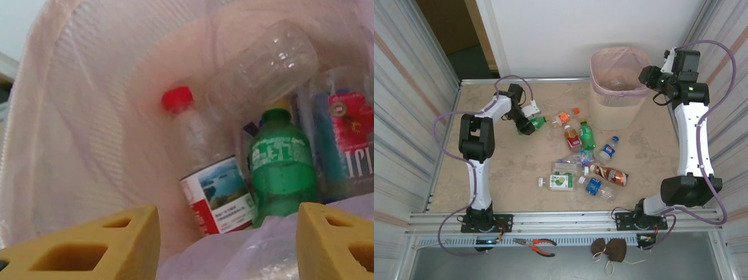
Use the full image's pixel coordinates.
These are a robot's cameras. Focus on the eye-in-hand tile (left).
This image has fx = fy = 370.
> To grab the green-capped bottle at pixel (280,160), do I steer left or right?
right
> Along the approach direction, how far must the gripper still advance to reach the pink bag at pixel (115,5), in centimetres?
24.4 centimetres
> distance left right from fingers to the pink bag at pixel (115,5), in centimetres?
left: 9.8 centimetres
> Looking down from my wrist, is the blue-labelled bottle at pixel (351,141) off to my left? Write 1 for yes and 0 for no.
0
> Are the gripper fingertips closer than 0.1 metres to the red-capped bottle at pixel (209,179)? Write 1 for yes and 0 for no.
0
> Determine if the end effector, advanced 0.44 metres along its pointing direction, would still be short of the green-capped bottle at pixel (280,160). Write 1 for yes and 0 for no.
0
